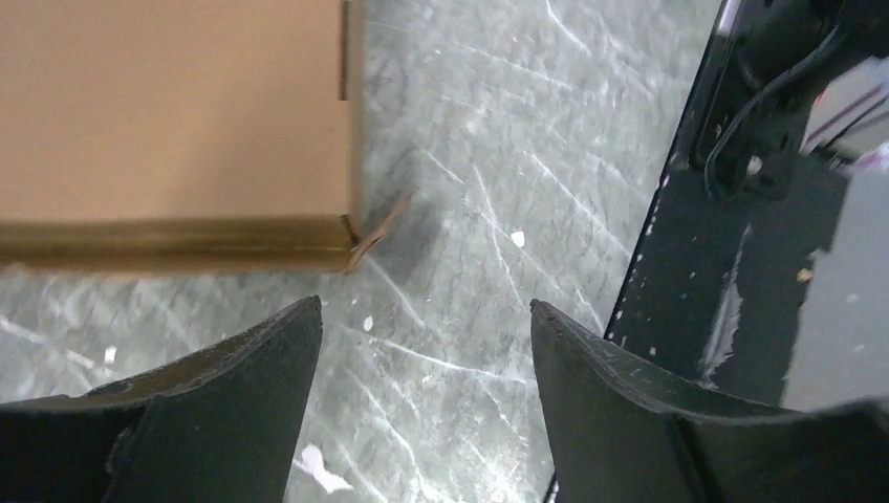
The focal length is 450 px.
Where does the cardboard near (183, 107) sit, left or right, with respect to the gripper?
Left
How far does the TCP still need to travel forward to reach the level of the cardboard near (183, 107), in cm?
About 11.2cm
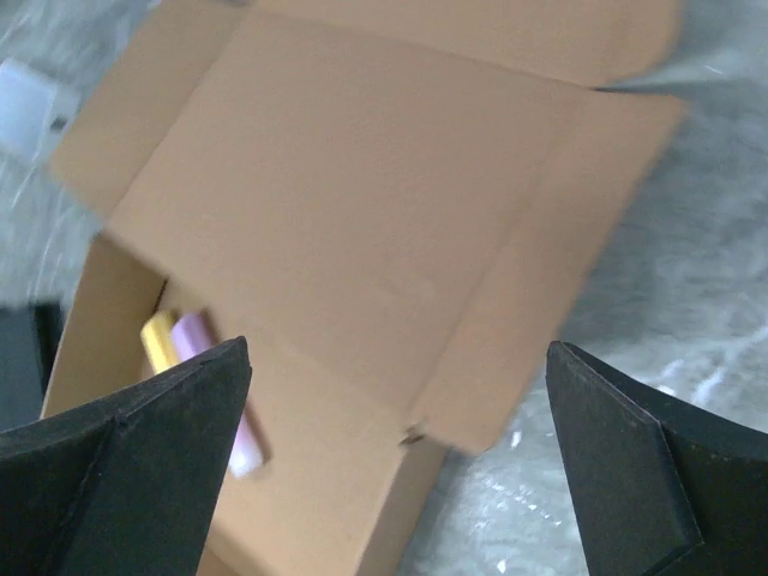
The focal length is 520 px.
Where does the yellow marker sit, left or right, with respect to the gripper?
Left
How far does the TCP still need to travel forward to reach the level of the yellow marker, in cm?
About 13.0cm
